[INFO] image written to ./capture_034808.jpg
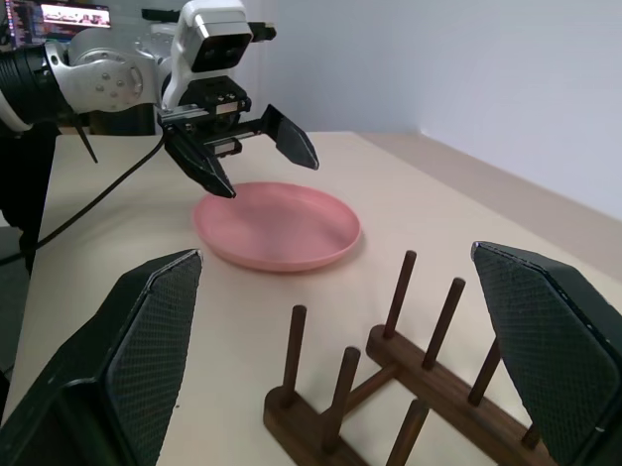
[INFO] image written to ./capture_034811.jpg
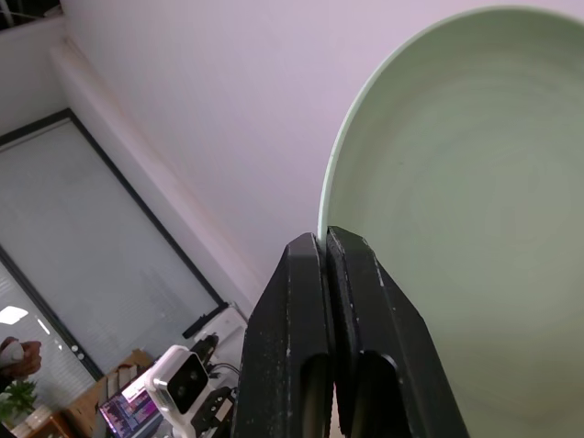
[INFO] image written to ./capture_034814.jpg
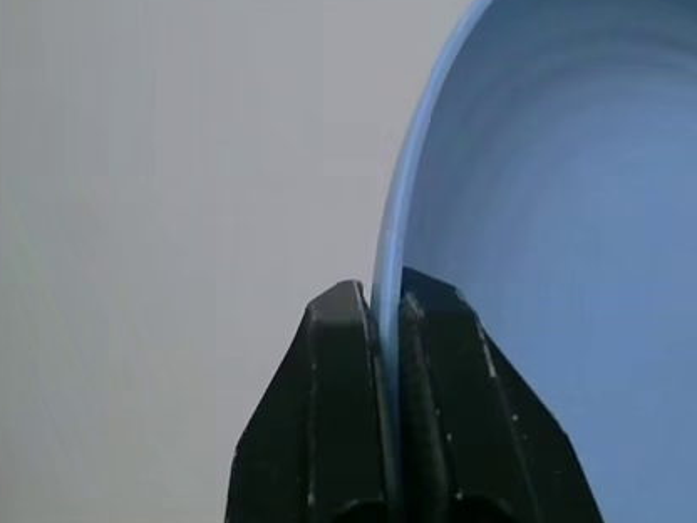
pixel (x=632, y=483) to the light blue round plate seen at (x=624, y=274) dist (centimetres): 4.1
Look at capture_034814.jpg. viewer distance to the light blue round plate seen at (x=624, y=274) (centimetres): 13.9
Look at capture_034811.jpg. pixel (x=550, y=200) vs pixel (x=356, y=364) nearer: pixel (x=356, y=364)
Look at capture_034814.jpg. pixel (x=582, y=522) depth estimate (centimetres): 6.2
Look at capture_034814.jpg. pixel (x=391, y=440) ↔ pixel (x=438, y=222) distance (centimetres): 5.3
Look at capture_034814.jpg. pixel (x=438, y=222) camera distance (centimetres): 11.7
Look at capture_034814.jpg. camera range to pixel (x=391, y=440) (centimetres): 7.3
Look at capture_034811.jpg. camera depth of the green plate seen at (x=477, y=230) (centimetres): 13.2
